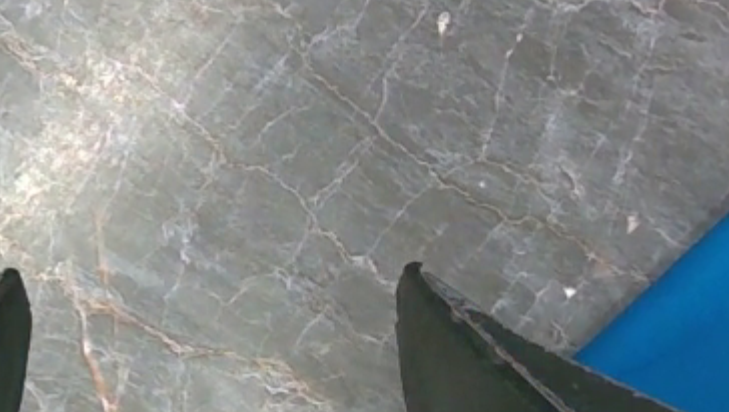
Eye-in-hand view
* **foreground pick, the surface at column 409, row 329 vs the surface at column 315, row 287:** the surface at column 409, row 329
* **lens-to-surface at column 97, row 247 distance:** 24.8 cm
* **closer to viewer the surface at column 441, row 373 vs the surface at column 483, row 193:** the surface at column 441, row 373
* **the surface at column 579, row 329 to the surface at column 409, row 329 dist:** 11.3 cm
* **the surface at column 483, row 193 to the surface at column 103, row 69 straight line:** 11.4 cm
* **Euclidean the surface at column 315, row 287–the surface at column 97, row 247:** 6.6 cm
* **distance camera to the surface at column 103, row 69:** 24.6 cm
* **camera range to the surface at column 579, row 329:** 24.5 cm
